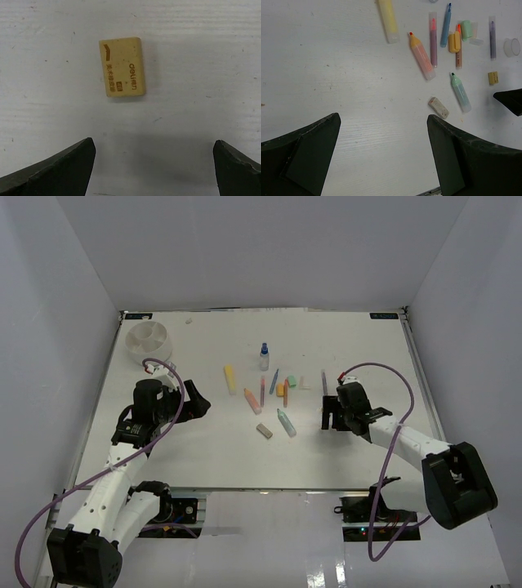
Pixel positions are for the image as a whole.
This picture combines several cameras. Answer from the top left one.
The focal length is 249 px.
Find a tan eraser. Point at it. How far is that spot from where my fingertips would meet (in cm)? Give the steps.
Where the fingertips would meet: at (153, 146), depth ≈ 14.9 cm
Tan eraser: at (122, 68), depth ≈ 13.8 cm
Forward = object depth - fingertip depth = 13.8 - 14.9 = -1.1 cm
Right of the fingertips ≈ -1.7 cm
Down from the fingertips ≈ -4.5 cm
Distance = √(forward² + right² + down²) = √((-1.1)² + (-1.7)² + (-4.5)²) = 4.9 cm
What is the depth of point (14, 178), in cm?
8.7
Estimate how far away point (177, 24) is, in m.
0.142
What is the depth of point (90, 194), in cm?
17.6
